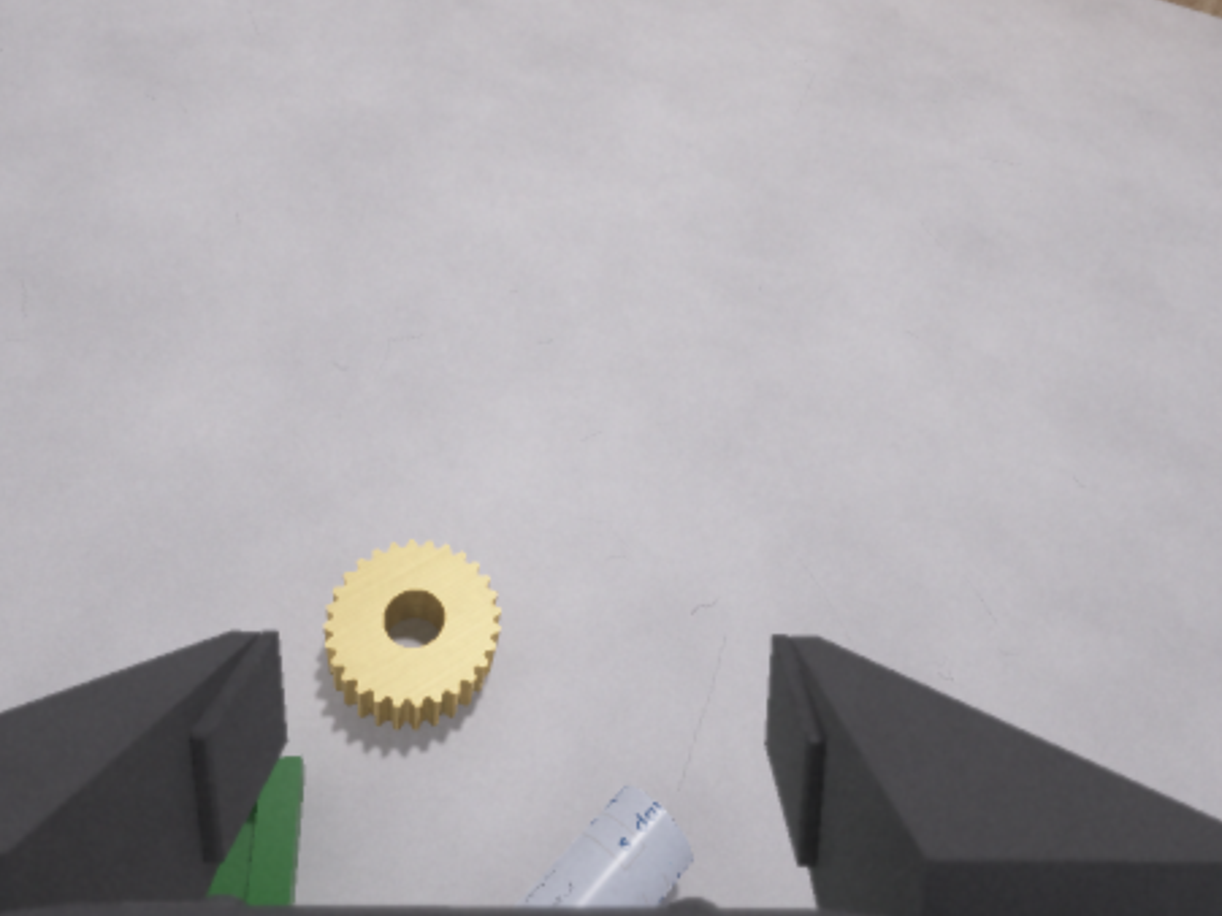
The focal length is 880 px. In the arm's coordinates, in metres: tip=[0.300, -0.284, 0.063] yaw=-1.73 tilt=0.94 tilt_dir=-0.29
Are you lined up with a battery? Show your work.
Battery: at (616, 857)
Spot straight below the gripper: (475, 836)
Gap right in the picture ~ 0.028 m
Gap up in the picture ~ -0.007 m
Picture right, in the arm's axes = (cos(yaw), sin(yaw)) = (cos(-1.73), sin(-1.73)) = (-0.159, -0.987)
Picture up, in the arm's axes = (-sin(yaw), cos(yaw)) = (0.987, -0.159)
Move = gap right * picture right + gap up * picture up = 0.028 * (-0.159, -0.987) + (-0.007) * (0.987, -0.159) = (-0.011, -0.027) m
Target = tip + move = (0.300, -0.284) + (-0.011, -0.027) = (0.289, -0.311) m
Length of the move = sqrt((-0.011)**2 + (-0.027)**2) = 0.029 m
Lined up (within 0.02 m)? 0.029 >= 0.02, so no
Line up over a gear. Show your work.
Gear: at (399, 600)
Spot straight below the gripper: (475, 836)
Gap right in the picture ~ -0.024 m
Gap up in the picture ~ 0.048 m
Picture right, in the arm's axes = (cos(yaw), sin(yaw)) = (cos(-1.73), sin(-1.73)) = (-0.159, -0.987)
Picture up, in the arm's axes = (-sin(yaw), cos(yaw)) = (0.987, -0.159)
Move = gap right * picture right + gap up * picture up = -0.024 * (-0.159, -0.987) + 0.048 * (0.987, -0.159) = (0.051, 0.016) m
Target = tip + move = (0.300, -0.284) + (0.051, 0.016) = (0.351, -0.268) m
Length of the move = sqrt(0.051**2 + 0.016**2) = 0.053 m
Lined up before the move (within 0.02 m)? 0.053 >= 0.02, so no
